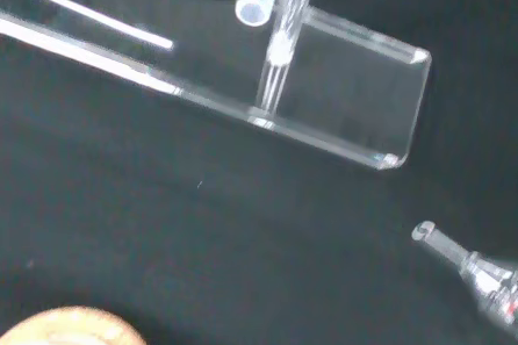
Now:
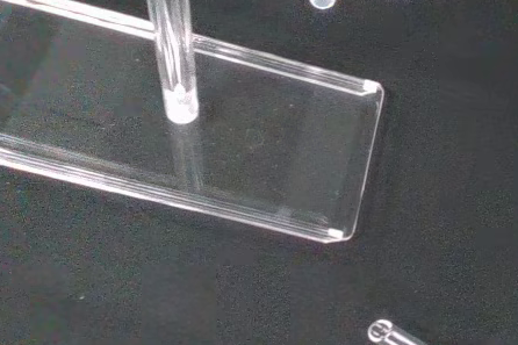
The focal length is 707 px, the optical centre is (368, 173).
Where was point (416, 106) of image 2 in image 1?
[453, 76]
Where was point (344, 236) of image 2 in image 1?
[397, 162]
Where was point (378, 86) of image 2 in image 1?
[426, 55]
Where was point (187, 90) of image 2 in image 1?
[290, 37]
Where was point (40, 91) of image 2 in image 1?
[166, 28]
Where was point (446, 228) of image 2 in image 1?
[473, 168]
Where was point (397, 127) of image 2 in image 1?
[438, 90]
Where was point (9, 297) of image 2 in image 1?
[143, 176]
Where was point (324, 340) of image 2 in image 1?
[379, 237]
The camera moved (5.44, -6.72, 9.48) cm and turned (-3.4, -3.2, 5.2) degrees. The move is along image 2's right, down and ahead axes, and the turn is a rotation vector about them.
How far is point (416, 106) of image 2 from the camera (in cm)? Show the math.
Match in image 1: (453, 76)
Lens distortion: small
Without the rotation = (453, 76) rotated by (3.4, 3.2, -5.2) degrees = (483, 23)
Disparity in y = 23 - 106 = -83 px
Pixels from centre = 23 - 173 = -150 px
Depth = (focal length × move down - pixels from centre × move ahead) / disparity = (707 × (-6.72) - (-150) × 9.48) / (-83) = (-4751.04 - (-1422)) / (-83) = -3329.04 / (-83) = 40.1 cm
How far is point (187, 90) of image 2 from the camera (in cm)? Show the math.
Match in image 1: (290, 37)
Lens distortion: small
Without the rotation = (290, 37) rotated by (3.4, 3.2, -5.2) degrees = (315, 0)
Disparity in x = 315 - 187 = 128 px
Pixels from centre = 315 - 368 = -53 px
Depth = (focal length × move right - pixels from centre × move ahead) / disparity = (707 × 5.44 - (-53) × 9.48) / 128 = (3846.08 - (-502.44)) / 128 = 4348.52 / 128 = 34.0 cm
